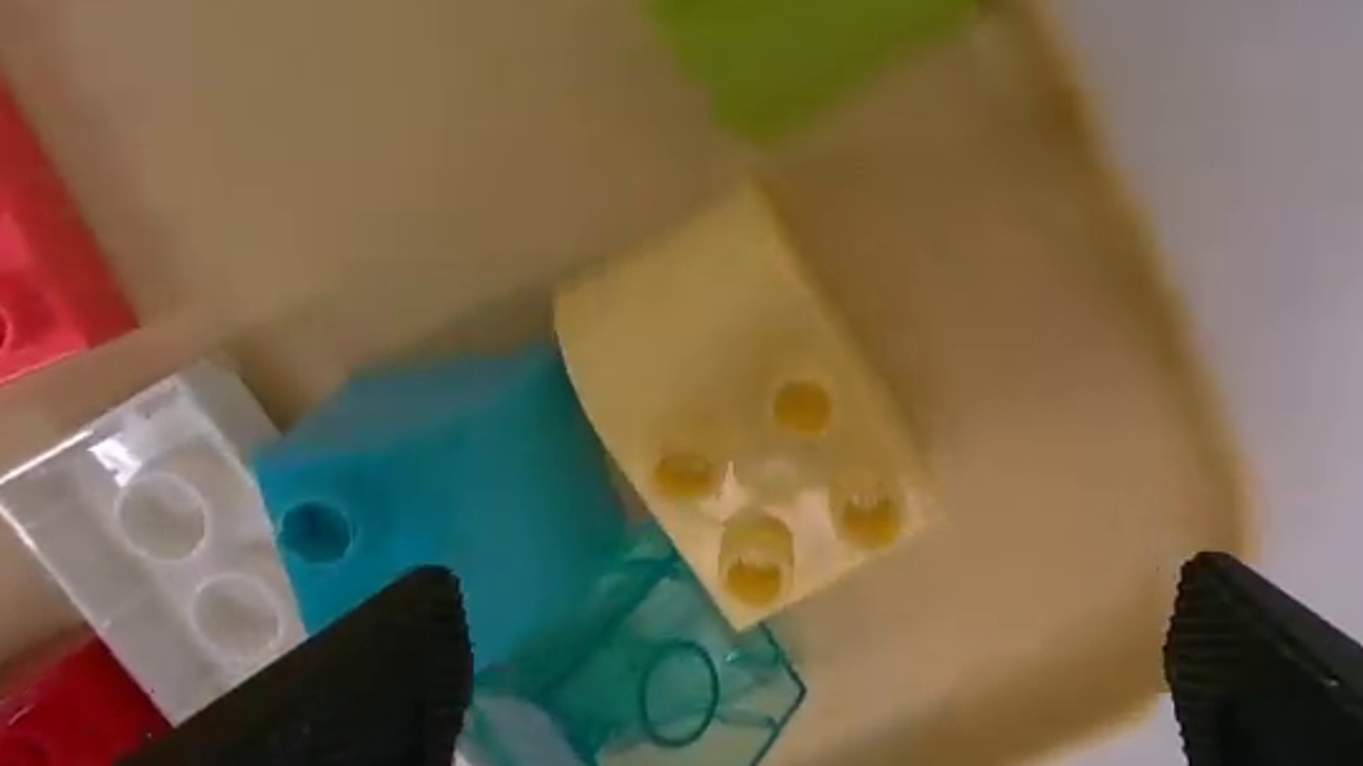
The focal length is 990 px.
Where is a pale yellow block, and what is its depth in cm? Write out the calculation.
Position in the image: (709, 376)
Opposite edges: (644, 249), (841, 578)
Size in pixels = √((841 − 644)² + (578 − 249)²) = 383 px
Actual size ≈ 5.0 cm
Depth = focal length × actual size ÷ size in pixels = 990 × 5.0 ÷ 383 = 12.9 cm
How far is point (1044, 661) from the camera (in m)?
0.152
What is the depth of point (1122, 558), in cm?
14.8
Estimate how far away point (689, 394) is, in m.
0.123
